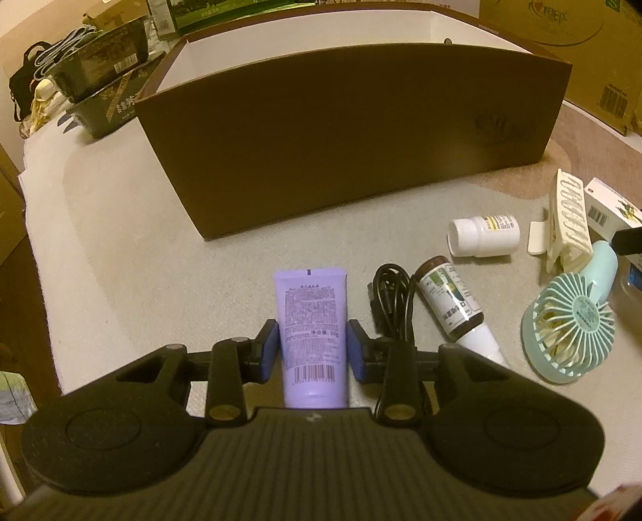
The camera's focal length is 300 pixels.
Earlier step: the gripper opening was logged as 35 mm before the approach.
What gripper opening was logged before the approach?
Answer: 35 mm
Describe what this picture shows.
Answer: A black gripper is closed around or reaching for a purple tube on a pale cloth-covered table, with bottles, a coiled black cable, a handheld fan and a large open brown box nearby.
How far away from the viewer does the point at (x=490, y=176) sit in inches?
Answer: 9.2 inches
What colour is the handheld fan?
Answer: The handheld fan is a pale blue-green.
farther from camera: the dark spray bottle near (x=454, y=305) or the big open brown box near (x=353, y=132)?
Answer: the big open brown box
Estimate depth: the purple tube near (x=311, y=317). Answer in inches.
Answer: 5.8 inches
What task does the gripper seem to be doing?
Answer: Picking up a tube, perhaps to box it
